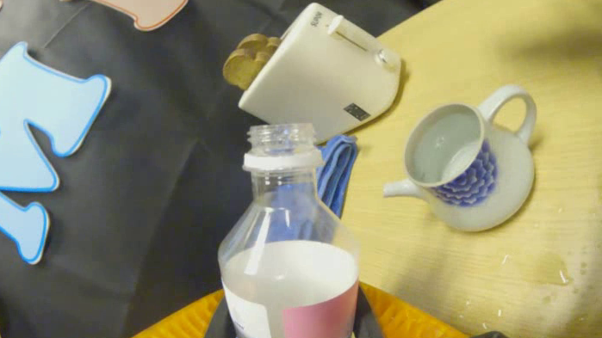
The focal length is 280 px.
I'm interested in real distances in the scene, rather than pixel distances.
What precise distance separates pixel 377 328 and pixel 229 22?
569 millimetres

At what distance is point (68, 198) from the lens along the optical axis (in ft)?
1.074

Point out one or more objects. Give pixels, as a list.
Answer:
- uncapped water bottle [290, 267]
- open teapot [466, 165]
- counter [595, 199]

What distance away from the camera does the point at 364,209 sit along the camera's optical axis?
31.8cm

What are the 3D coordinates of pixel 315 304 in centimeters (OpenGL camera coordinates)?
(0.6, -5.4, -8.7)

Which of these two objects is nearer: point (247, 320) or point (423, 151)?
point (247, 320)

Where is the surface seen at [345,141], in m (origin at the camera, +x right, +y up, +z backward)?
(0.061, 0.042, -0.367)

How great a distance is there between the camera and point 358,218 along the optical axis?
321mm

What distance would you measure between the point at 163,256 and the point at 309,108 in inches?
13.82

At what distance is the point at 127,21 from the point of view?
37.4 centimetres

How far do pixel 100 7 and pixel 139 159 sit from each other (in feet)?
1.273

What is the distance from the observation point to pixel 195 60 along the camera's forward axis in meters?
0.430

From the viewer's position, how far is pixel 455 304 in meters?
0.163

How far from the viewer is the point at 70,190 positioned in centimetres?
33.0

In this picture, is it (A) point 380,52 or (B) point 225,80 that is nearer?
(A) point 380,52

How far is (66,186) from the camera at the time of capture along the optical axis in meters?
0.327

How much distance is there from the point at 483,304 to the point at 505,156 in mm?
120
